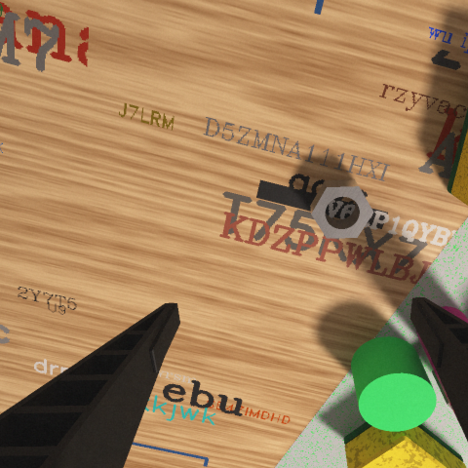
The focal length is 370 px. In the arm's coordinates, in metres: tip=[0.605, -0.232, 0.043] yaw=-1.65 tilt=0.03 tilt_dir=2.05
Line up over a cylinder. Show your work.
Cylinder: at (392, 384)
Going straight down, the gripper lands at: (295, 196)
Error right in the image ≈ 0.061 m
Error up in the image ≈ -0.117 m
Image right, in the arm's axes = (cos(yaw), sin(yaw)) = (cos(-1.65), sin(-1.65)) = (-0.079, -0.997)
Image up, in the arm's axes = (-sin(yaw), cos(yaw)) = (0.997, -0.079)
Move = error right * image right + error up * image up = 0.061 * (-0.079, -0.997) + (-0.117) * (0.997, -0.079) = (-0.121, -0.052) m
Target = tip + move = (0.605, -0.232) + (-0.121, -0.052) = (0.484, -0.284) m
Distance to move = sqrt((-0.121)^2 + (-0.052)^2) = 0.132 m
Already lined up (within 0.02 m)? 0.132 >= 0.02, so no
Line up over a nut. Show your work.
Nut: at (347, 223)
Going straight down, the gripper lands at: (295, 196)
Error right in the image ≈ 0.032 m
Error up in the image ≈ -0.015 m
Image right, in the arm's axes = (cos(yaw), sin(yaw)) = (cos(-1.65), sin(-1.65)) = (-0.079, -0.997)
Image up, in the arm's axes = (-sin(yaw), cos(yaw)) = (0.997, -0.079)
Move = error right * image right + error up * image up = 0.032 * (-0.079, -0.997) + (-0.015) * (0.997, -0.079) = (-0.017, -0.031) m
Target = tip + move = (0.605, -0.232) + (-0.017, -0.031) = (0.588, -0.263) m
Distance to move = sqrt((-0.017)^2 + (-0.031)^2) = 0.035 m
Already lined up (within 0.02 m)? 0.035 >= 0.02, so no
